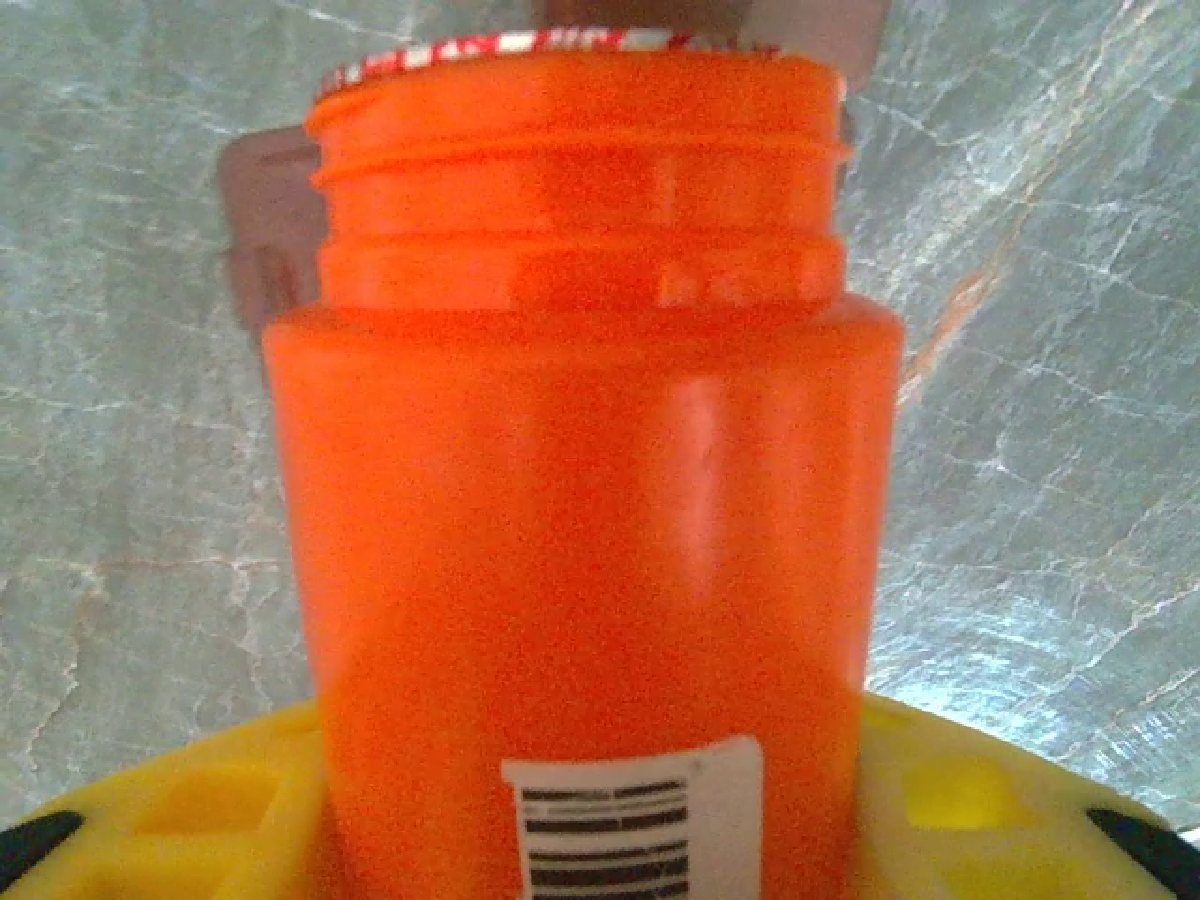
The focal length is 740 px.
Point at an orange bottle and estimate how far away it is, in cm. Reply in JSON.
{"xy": [585, 385], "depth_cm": 4.8}
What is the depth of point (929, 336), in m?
0.128
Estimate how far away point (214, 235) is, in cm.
12.2
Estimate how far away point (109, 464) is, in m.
0.151
